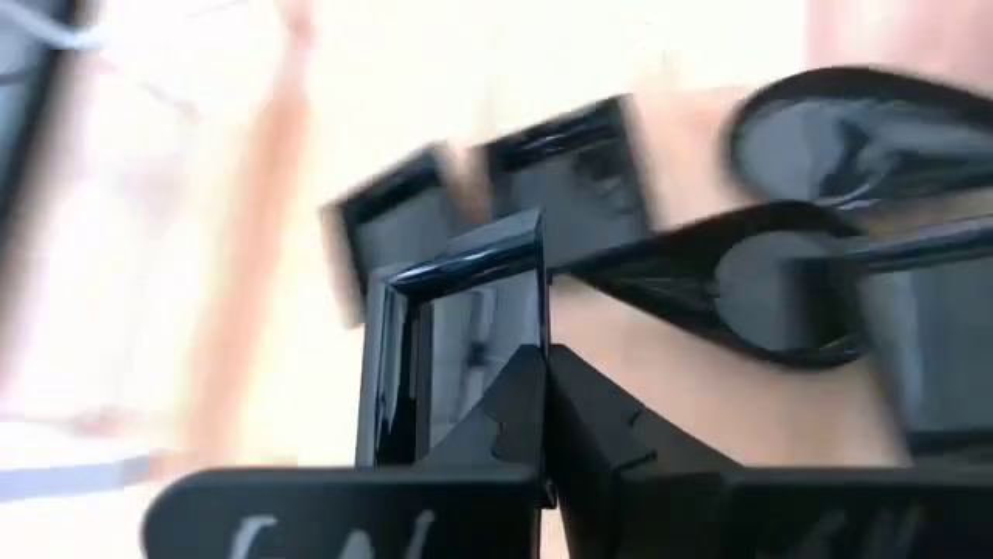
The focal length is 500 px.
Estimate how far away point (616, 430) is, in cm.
6.7
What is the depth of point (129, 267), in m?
0.299
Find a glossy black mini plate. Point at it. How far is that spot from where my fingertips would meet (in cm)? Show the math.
Where the fingertips would meet: at (547, 372), depth ~ 11.0 cm
Glossy black mini plate: at (560, 165), depth ~ 19.4 cm
Ahead = object depth - fingertip depth = 19.4 - 11.0 = 8.4 cm
Right of the fingertips ~ 1.3 cm
Down from the fingertips ~ -6.5 cm
Distance = sqrt(ahead**2 + right**2 + down**2) = sqrt(8.4**2 + 1.3**2 + (-6.5)**2) = 10.7 cm
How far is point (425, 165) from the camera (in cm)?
21.3
